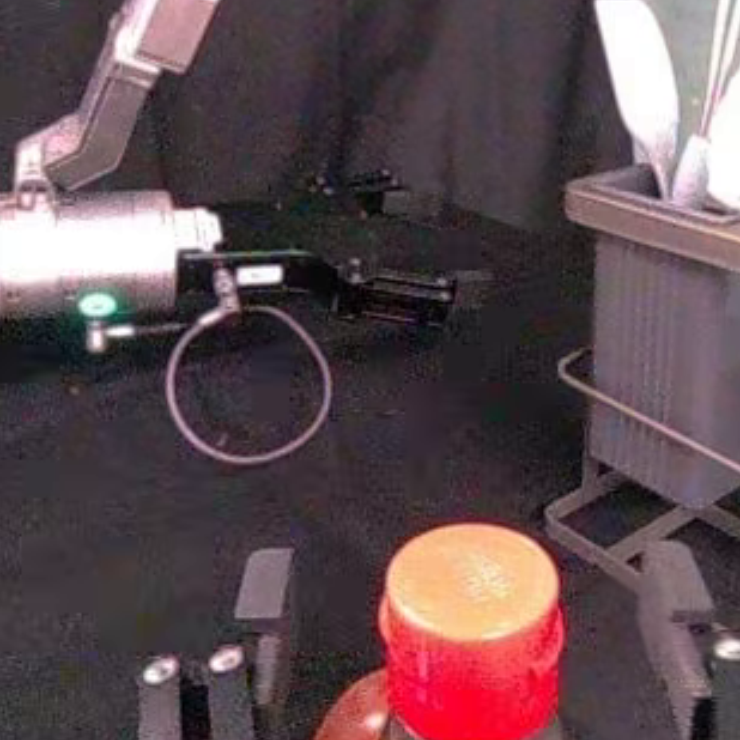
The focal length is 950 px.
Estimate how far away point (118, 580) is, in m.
0.402
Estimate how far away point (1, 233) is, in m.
0.408
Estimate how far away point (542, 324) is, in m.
0.622
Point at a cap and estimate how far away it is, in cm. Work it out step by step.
Location: (470, 623)
Edges: (384, 639), (561, 639)
Size in the image = 561 − 384 = 177 px
Actual size ≈ 2.6 cm
Depth = focal length × actual size / size in the image = 950 × 2.6 / 177 = 14.0 cm
